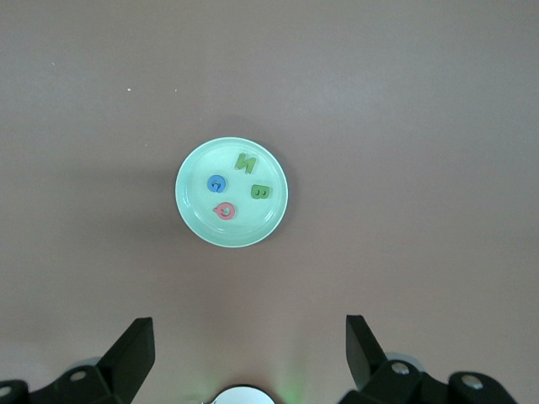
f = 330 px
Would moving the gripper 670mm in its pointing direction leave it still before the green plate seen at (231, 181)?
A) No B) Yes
A)

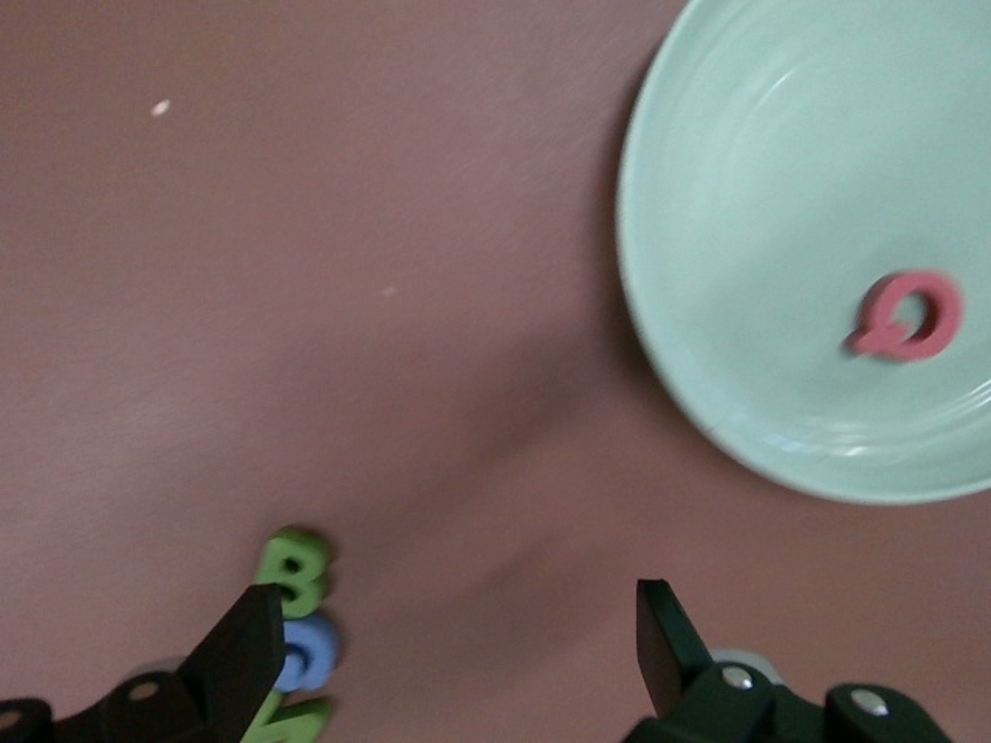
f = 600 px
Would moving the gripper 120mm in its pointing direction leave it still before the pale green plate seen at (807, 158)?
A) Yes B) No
B)

